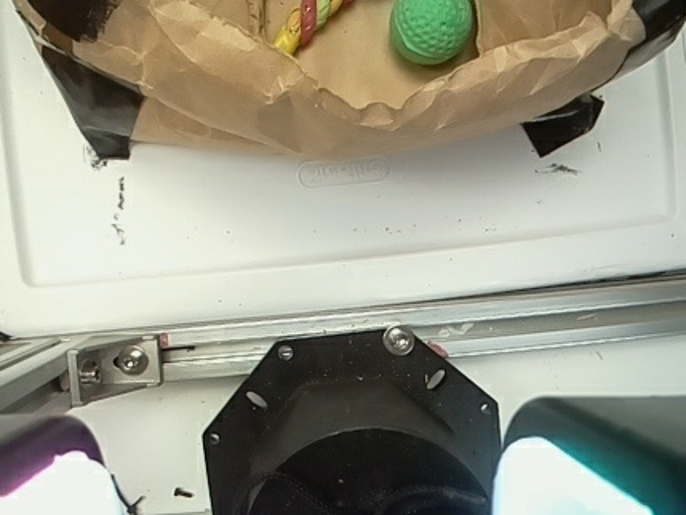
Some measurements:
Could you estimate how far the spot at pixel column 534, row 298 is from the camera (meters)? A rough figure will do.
~0.29 m
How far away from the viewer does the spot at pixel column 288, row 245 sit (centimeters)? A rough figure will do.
~28 cm
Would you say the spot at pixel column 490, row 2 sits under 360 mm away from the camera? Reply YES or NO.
YES
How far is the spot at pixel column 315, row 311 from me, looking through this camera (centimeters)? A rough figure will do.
~28 cm
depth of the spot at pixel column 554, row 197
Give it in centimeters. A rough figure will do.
~29 cm
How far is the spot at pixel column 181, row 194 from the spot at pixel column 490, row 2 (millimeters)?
~190 mm
